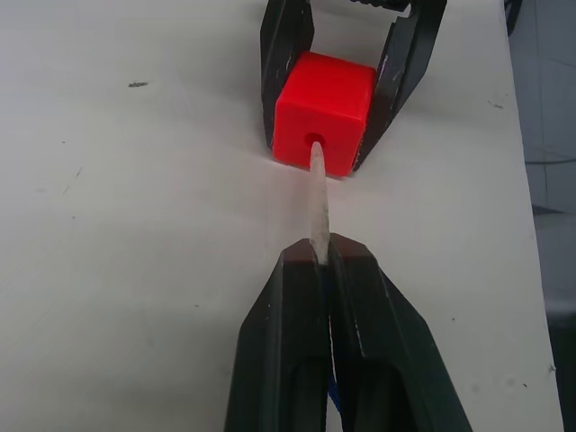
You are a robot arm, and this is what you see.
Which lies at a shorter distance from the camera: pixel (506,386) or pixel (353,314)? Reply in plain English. Of pixel (353,314) and pixel (506,386), the one nearer the lens is pixel (353,314).
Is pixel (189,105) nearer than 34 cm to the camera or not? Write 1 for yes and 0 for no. 1
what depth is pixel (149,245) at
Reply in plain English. The estimated depth of pixel (149,245) from the camera is 12.0 cm.
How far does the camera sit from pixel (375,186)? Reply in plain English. Pixel (375,186) appears at a camera distance of 14.0 cm.
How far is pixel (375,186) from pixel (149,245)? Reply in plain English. The real-world distance between pixel (375,186) and pixel (149,245) is approximately 8.7 cm.
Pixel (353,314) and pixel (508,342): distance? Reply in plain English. The distance separating pixel (353,314) and pixel (508,342) is roughly 8.3 cm.
